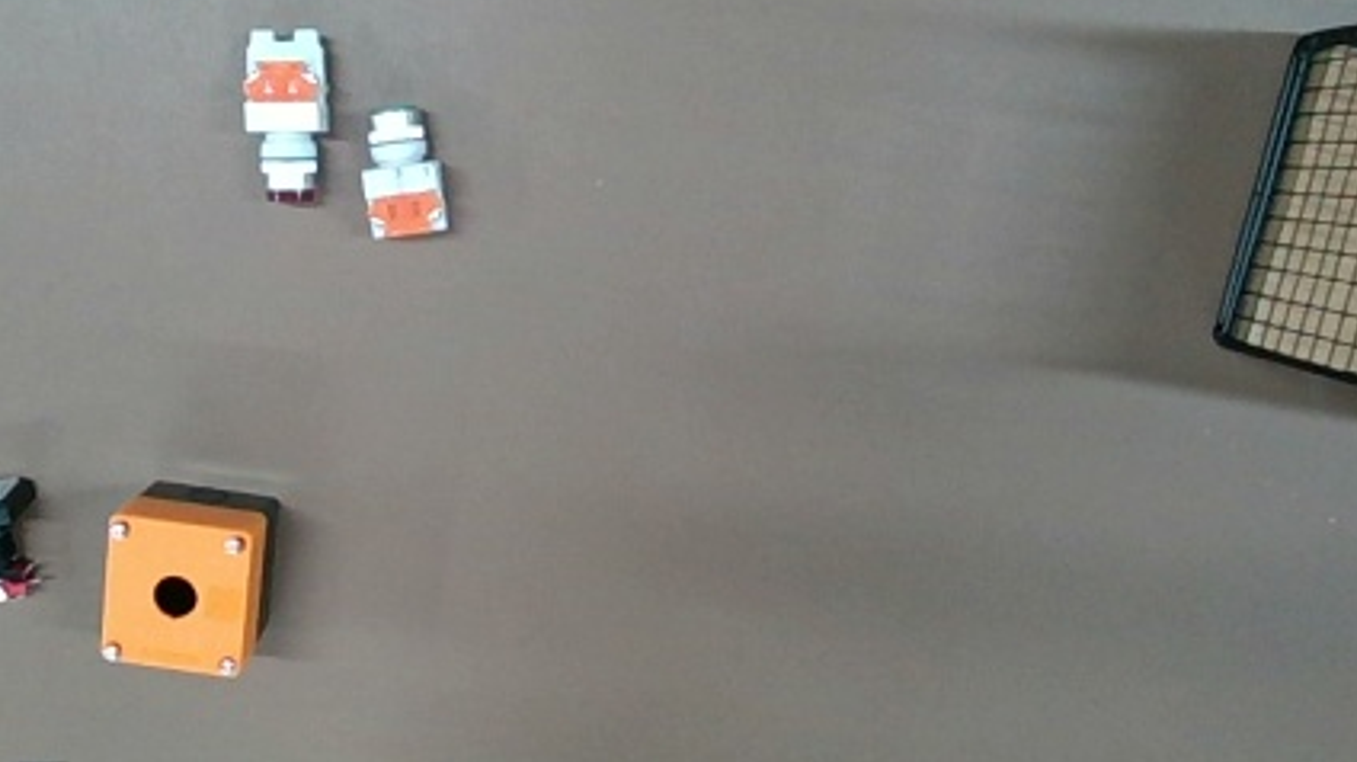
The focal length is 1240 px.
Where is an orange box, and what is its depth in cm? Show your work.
Pixel: (190, 549)
Edges: (107, 567), (266, 589)
Apparent span = √((266 − 107)² + (589 − 567)²) = 161 px
Actual span ≈ 7.8 cm
Depth = focal length × actual span ÷ apparent span = 1240 × 7.8 ÷ 161 = 60.1 cm
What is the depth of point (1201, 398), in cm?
64.3
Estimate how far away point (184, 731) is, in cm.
69.1
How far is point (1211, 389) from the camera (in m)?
0.64
